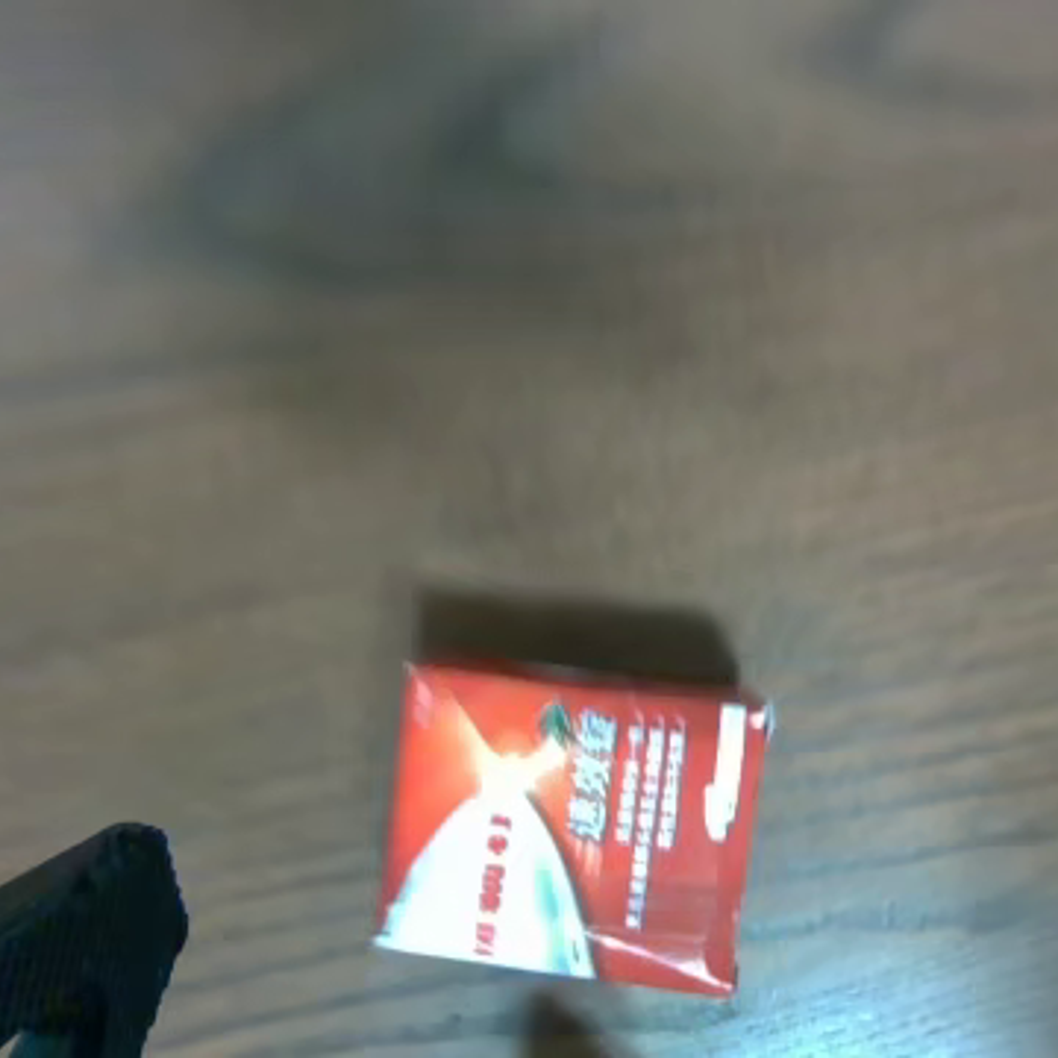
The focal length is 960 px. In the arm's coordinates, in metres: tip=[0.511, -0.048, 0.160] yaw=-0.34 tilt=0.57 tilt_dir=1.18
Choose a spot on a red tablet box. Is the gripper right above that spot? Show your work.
Red tablet box: pixel (577, 780)
Where the gripper would land: (583, 736)
Gap right in the picture: about 0.000 m
Gap up in the picture: about -0.011 m
Picture right, in the arm's axes = (cos(yaw), sin(yaw)) = (cos(-0.34), sin(-0.34)) = (0.943, -0.333)
Picture up, in the arm's axes = (-sin(yaw), cos(yaw)) = (0.333, 0.943)
Move = gap right * picture right + gap up * picture up = 0.000 * (0.943, -0.333) + (-0.011) * (0.333, 0.943) = (-0.004, -0.010) m
Goal = tip + move = (0.511, -0.048) + (-0.004, -0.010) = (0.507, -0.058) m
Length of the move = sqrt((-0.004)^2 + (-0.010)^2) = 0.011 m
Lined up (within 0.02 m)? 0.011 < 0.02, so yes
